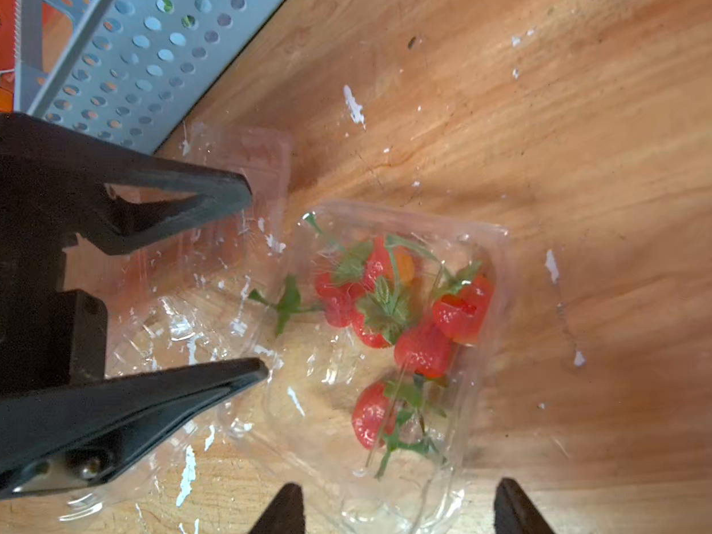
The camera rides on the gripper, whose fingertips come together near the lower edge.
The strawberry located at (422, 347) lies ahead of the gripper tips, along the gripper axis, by 6.8 cm.
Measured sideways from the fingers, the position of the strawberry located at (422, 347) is 0.7 cm to the right.
